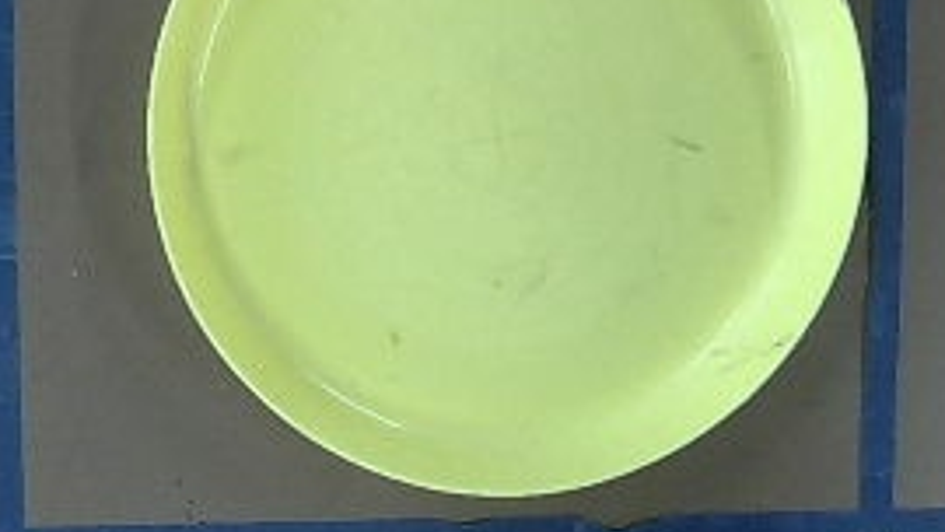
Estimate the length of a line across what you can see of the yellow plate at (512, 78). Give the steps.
Real span ~ 18.7 cm
Edge pixels: (148, 127), (862, 127)
Apparent span = 862 - 148 = 714 px
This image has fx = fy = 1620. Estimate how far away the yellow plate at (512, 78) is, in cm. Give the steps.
Distance = focal length * real span / apparent span = 1620 * 18.7 / 714 = 42.4 cm
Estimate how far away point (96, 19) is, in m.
0.420
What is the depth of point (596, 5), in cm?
42.7
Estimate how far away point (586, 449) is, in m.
0.432
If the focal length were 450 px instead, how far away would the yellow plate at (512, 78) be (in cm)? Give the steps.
Distance = focal length * real span / apparent span = 450 * 18.7 / 714 = 11.8 cm
